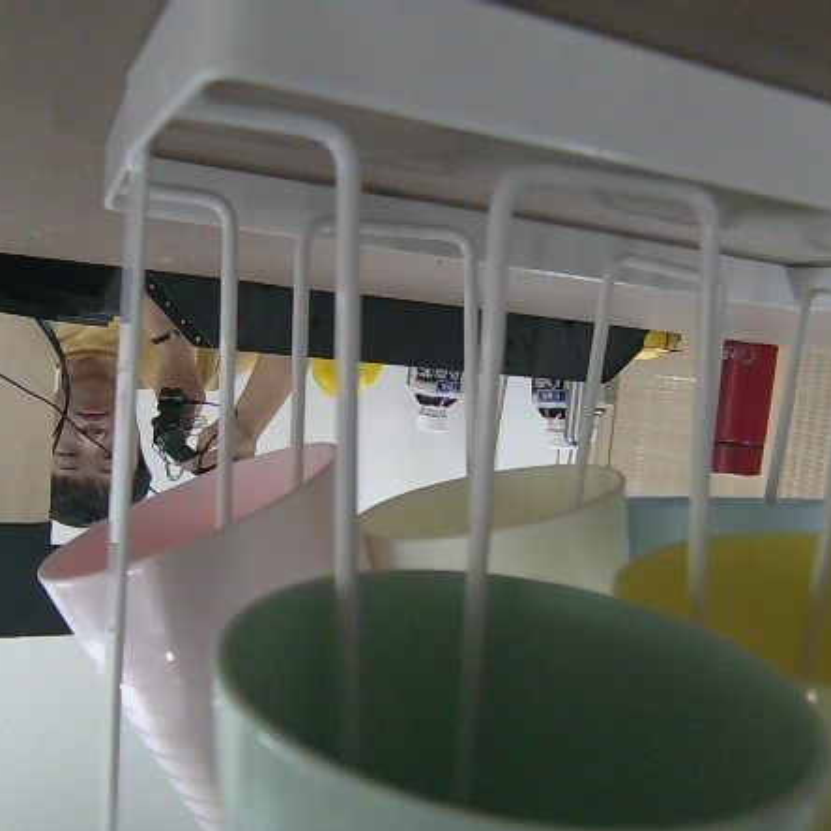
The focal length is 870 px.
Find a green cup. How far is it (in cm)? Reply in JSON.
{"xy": [517, 751], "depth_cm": 14.5}
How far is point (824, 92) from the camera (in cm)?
12.0
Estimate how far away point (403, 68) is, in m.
0.097
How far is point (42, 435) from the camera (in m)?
1.098
